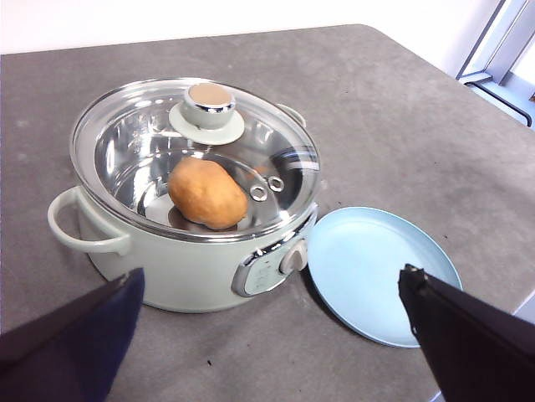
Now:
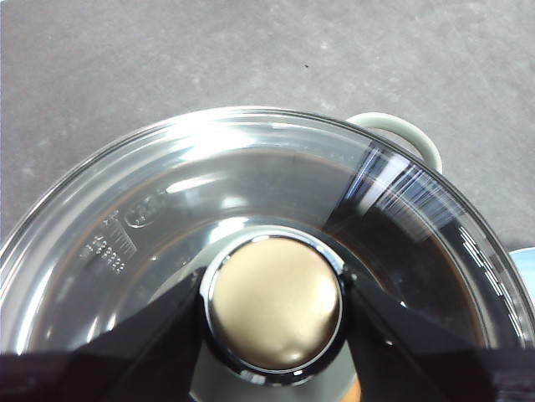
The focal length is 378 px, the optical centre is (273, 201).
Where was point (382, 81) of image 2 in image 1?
[308, 127]
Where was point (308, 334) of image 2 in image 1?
[219, 97]
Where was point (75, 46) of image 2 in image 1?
[124, 73]
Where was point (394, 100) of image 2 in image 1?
[312, 137]
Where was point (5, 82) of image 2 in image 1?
[77, 81]
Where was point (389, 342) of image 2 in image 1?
on the gripper
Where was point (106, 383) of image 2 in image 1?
on the gripper
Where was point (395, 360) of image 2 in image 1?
on the gripper
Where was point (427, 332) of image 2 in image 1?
on the gripper
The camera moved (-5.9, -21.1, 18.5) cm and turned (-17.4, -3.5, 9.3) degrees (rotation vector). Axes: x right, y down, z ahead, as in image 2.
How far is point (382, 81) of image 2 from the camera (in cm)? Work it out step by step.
Same point in image 1: (308, 127)
Lens distortion: small
Corrected for the turn = (308, 127) rotated by (17.4, 3.5, -9.3) degrees = (313, -12)
Shift in y = -12 - 81 = -93 px
Pixels from centre = -12 - 201 = -213 px
Depth = (focal length * move down - pixels from centre * move ahead) / shift = (378 * (-21.1) - (-213) * 18.5) / (-93) = (-7975.8 - (-3940.5)) / (-93) = -4035.3 / (-93) = 43.4 cm
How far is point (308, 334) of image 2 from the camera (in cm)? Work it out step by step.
Same point in image 1: (219, 97)
Lens distortion: small
Corrected for the turn = (219, 97) rotated by (17.4, 3.5, -9.3) degrees = (208, -30)
Shift in y = -30 - 334 = -364 px
Pixels from centre = -30 - 201 = -231 px
Depth = (focal length * move down - pixels from centre * move ahead) / shift = (378 * (-21.1) - (-231) * 18.5) / (-364) = (-7975.8 - (-4273.5)) / (-364) = -3702.3 / (-364) = 10.2 cm
